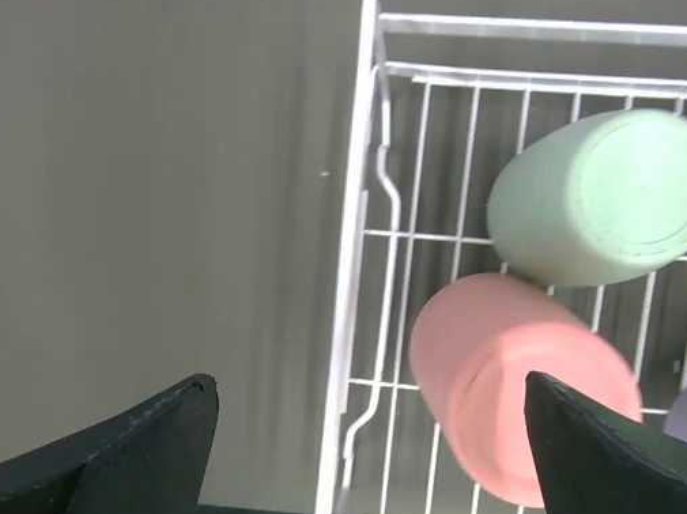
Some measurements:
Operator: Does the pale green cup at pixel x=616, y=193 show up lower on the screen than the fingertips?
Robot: no
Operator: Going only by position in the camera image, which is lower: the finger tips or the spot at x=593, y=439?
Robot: the spot at x=593, y=439
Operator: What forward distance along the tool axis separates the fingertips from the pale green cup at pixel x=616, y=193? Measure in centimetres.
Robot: 6.8 cm
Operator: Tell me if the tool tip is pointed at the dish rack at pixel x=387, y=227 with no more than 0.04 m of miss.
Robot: no
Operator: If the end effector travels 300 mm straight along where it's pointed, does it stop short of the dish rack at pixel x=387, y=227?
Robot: no
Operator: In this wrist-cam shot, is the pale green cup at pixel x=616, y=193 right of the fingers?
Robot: yes
